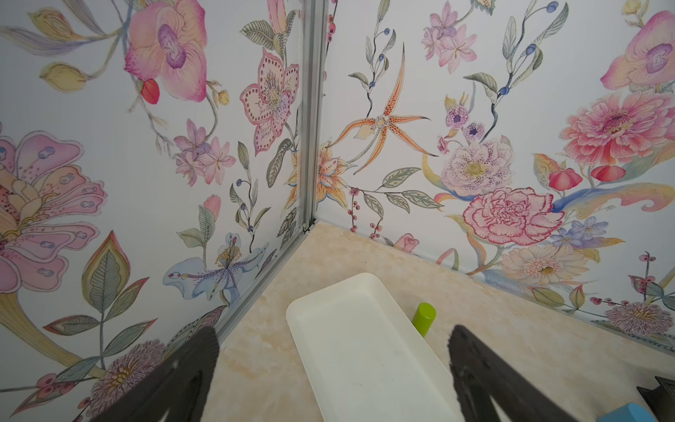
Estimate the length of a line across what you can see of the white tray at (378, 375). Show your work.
Actual size ≈ 18.6 cm
Opposite edges: (311, 385), (425, 342)
Size in pixels = sqrt((425 - 311)^2 + (385 - 342)^2) = 122 px
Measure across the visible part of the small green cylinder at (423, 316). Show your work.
Actual size ≈ 4.7 cm
Opposite edges: (417, 330), (430, 304)
Size in pixels = sqrt((430 - 417)^2 + (330 - 304)^2) = 29 px
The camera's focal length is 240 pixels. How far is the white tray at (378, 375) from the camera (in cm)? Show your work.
Depth = focal length * actual size / size in pixels = 240 * 18.6 / 122 = 36.6 cm
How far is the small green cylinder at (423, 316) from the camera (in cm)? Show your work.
Depth = focal length * actual size / size in pixels = 240 * 4.7 / 29 = 38.9 cm
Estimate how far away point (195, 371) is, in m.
0.080
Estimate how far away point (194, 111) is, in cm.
28.9
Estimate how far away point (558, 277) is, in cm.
49.6
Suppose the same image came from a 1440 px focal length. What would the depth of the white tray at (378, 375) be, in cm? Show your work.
Depth = focal length * actual size / size in pixels = 1440 * 18.6 / 122 = 219.5 cm
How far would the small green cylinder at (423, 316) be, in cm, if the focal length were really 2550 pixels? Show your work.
Depth = focal length * actual size / size in pixels = 2550 * 4.7 / 29 = 413.3 cm
